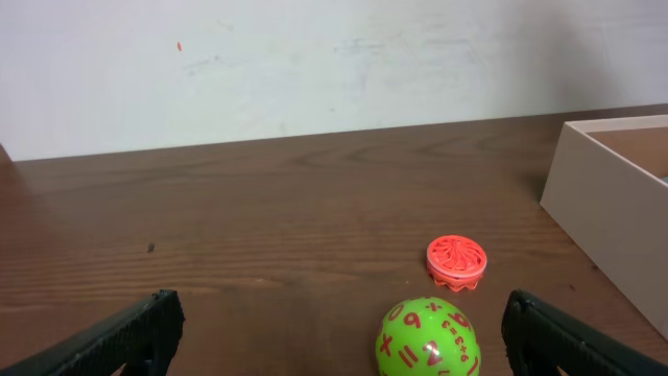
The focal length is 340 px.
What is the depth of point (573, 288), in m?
0.291
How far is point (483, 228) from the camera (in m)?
0.367
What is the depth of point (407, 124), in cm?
60.3
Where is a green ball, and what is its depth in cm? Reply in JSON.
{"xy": [425, 341], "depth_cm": 19.6}
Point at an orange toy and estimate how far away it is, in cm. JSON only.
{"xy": [455, 255], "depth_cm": 30.6}
